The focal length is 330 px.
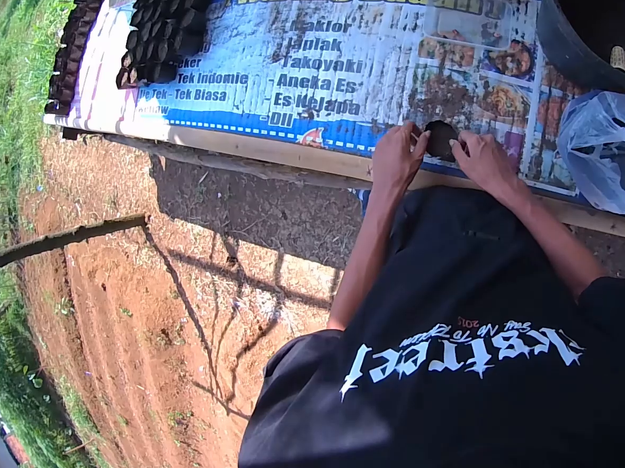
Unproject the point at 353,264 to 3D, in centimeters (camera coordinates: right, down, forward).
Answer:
(5.9, 4.5, 47.5)

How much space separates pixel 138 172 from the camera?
1888 mm

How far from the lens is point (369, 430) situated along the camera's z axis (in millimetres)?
211

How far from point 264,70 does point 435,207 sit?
495mm

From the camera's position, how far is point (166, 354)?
2092mm

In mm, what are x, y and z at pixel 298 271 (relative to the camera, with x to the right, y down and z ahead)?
(-72, 180, 1595)

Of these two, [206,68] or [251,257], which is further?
[251,257]

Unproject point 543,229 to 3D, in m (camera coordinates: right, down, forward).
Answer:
(0.315, -0.001, 0.368)

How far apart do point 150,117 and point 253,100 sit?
1.258 feet

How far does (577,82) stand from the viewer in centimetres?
42.3

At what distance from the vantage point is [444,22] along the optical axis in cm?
50.7

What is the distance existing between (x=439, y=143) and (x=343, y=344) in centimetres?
38.6

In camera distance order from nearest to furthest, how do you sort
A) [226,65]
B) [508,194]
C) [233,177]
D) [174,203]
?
1. [508,194]
2. [226,65]
3. [233,177]
4. [174,203]

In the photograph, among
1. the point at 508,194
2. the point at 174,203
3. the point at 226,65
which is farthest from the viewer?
the point at 174,203

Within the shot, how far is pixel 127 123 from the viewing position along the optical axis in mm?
892

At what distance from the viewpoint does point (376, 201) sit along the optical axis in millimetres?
489

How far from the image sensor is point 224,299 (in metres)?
1.86

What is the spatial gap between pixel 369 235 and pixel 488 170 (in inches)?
8.21

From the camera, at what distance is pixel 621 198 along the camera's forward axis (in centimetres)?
35.3

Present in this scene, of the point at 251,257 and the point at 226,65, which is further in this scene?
the point at 251,257

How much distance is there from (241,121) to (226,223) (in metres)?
1.03

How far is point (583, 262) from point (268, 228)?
1404mm
